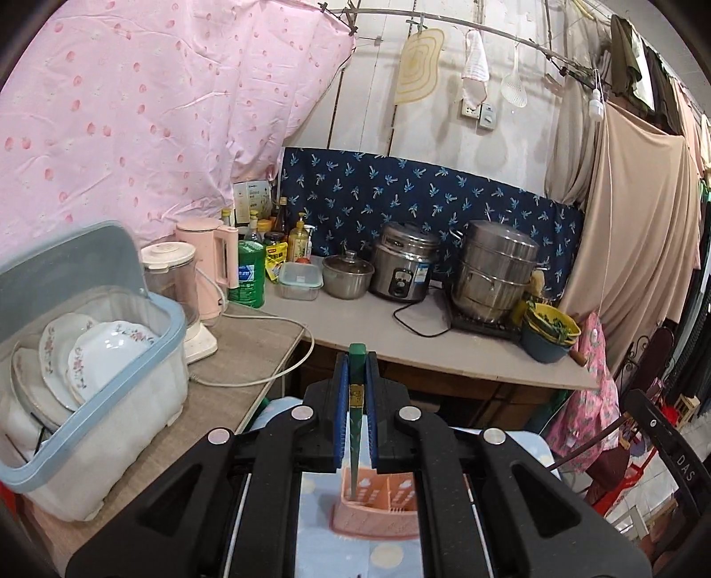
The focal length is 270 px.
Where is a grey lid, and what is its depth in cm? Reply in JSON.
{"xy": [344, 263], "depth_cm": 95.1}
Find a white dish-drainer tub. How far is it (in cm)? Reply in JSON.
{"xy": [144, 402], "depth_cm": 25.0}
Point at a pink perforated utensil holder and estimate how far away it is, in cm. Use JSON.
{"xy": [371, 512], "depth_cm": 23.8}
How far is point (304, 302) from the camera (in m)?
0.889
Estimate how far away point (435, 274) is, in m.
1.233
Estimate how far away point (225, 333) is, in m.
0.611
